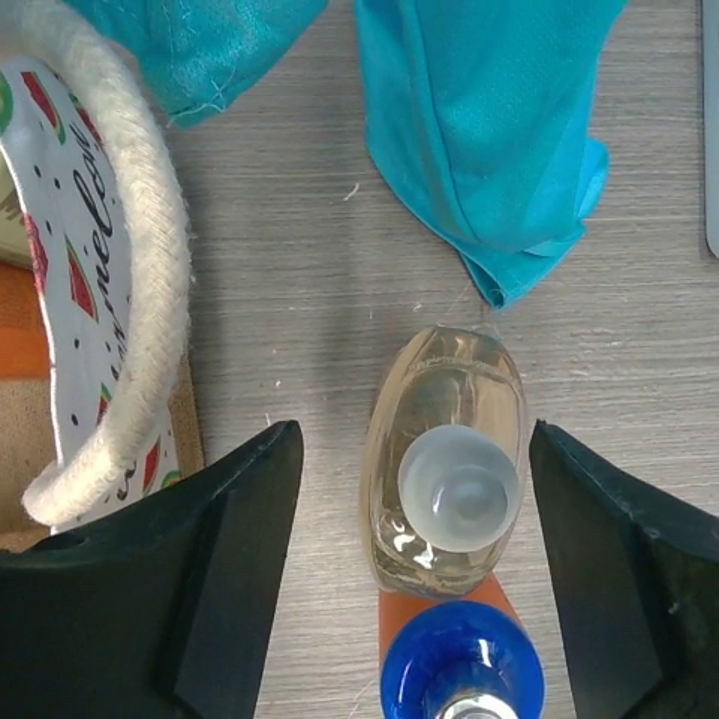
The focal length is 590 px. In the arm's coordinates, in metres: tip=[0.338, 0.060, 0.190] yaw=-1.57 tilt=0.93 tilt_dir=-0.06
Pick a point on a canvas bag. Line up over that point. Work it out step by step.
Canvas bag: pixel (107, 255)
Spot straight below the gripper: (414, 436)
Error right in the image ~ -0.116 m
Error up in the image ~ 0.066 m
Image right, in the arm's axes = (cos(yaw), sin(yaw)) = (cos(-1.57), sin(-1.57)) = (0.001, -1.000)
Image up, in the arm's axes = (-sin(yaw), cos(yaw)) = (1.000, 0.001)
Move = error right * image right + error up * image up = -0.116 * (0.001, -1.000) + 0.066 * (1.000, 0.001) = (0.066, 0.116) m
New position = tip + move = (0.338, 0.060) + (0.066, 0.116) = (0.404, 0.176) m
Length of the move = sqrt(0.066**2 + 0.116**2) = 0.133 m
Lined up before moving (within 0.02 m)? 0.133 >= 0.02, so no
